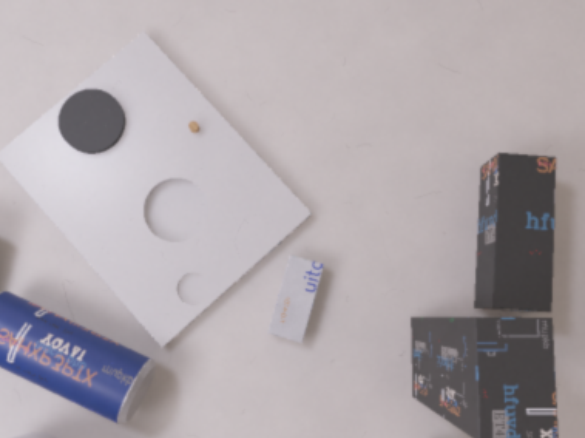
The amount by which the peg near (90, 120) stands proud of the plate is 6 millimetres.
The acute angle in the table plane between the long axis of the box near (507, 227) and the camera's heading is 4°.
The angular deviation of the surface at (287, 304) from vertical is 90°.
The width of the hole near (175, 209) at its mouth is 53 millimetres.
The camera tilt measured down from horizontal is 81°.
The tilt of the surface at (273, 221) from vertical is 90°.
